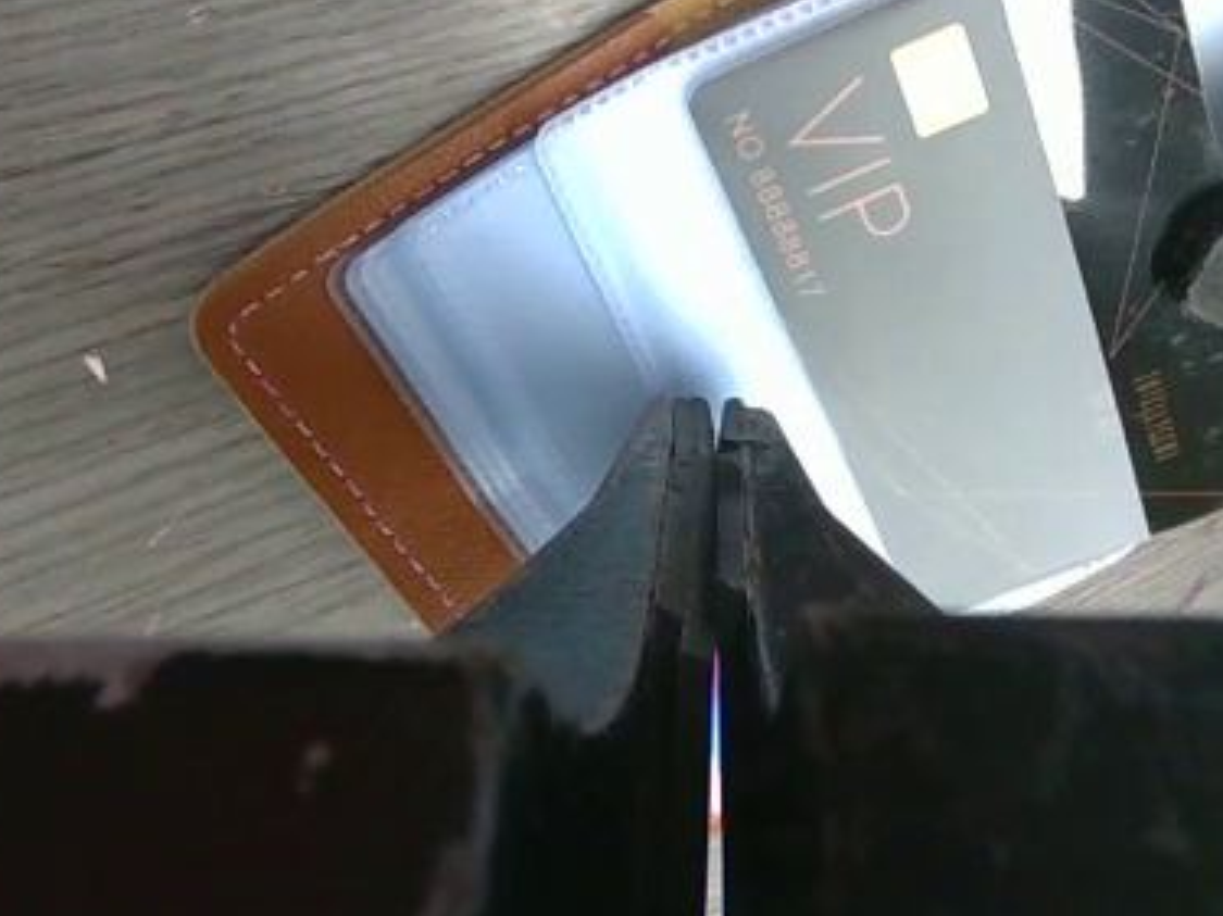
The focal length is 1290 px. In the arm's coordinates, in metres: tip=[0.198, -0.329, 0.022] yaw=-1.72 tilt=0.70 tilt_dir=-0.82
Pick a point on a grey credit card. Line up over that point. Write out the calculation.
Grey credit card: pixel (875, 148)
Where the gripper would land: (668, 399)
Gap right in the picture ≈ 0.017 m
Gap up in the picture ≈ 0.034 m
Picture right, in the arm's axes = (cos(yaw), sin(yaw)) = (cos(-1.72), sin(-1.72)) = (-0.149, -0.989)
Picture up, in the arm's axes = (-sin(yaw), cos(yaw)) = (0.989, -0.149)
Move = gap right × picture right + gap up × picture up = 0.017 × (-0.149, -0.989) + 0.034 × (0.989, -0.149) = (0.031, -0.022) m
Goal = tip + move = (0.198, -0.329) + (0.031, -0.022) = (0.229, -0.351) m
Distance to move = √(0.031² + (-0.022)²) = 0.038 m
Lined up before the move (within 0.02 m)? 0.038 ≥ 0.02, so no
